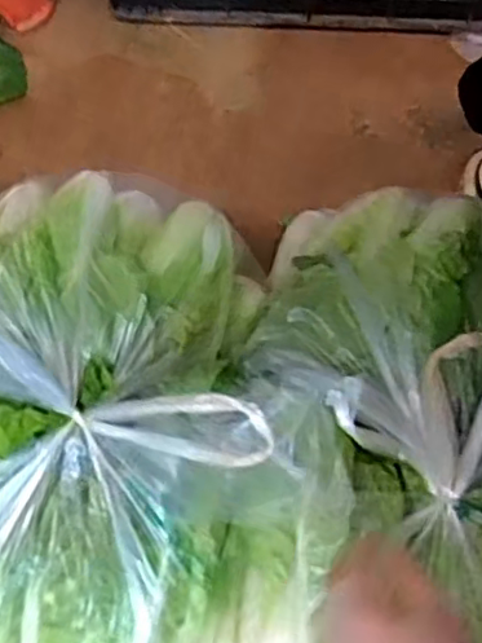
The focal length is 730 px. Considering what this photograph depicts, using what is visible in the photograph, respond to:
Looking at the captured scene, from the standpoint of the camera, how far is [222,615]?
1.867 ft

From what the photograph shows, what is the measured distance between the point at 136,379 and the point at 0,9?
49.9 centimetres

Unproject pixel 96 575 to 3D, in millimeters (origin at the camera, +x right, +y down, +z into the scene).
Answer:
(-90, 157, 501)

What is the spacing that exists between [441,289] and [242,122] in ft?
1.426

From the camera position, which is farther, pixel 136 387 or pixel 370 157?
pixel 370 157

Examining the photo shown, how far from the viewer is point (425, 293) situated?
1.730ft

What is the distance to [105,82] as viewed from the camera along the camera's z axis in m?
0.842

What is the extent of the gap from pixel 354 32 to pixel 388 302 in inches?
18.34

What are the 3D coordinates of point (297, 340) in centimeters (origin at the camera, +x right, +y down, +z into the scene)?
(4.2, 1.1, 53.7)

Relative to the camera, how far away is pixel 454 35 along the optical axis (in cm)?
85.2

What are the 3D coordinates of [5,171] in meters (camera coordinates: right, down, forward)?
(-0.268, -0.176, 0.846)

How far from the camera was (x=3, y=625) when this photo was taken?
0.529 metres

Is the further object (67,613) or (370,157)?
(370,157)

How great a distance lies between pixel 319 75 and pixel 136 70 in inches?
8.77

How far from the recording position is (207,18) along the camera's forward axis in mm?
858

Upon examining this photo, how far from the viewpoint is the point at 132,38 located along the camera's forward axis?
0.849 metres

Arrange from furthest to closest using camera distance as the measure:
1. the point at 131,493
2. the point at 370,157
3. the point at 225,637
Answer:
the point at 370,157 → the point at 225,637 → the point at 131,493

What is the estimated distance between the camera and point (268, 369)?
507 mm

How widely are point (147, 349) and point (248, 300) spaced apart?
10.7cm

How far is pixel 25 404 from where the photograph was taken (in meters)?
0.500

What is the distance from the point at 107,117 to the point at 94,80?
0.144ft

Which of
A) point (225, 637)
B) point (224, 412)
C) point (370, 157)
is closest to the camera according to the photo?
point (224, 412)

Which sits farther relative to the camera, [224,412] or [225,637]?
[225,637]
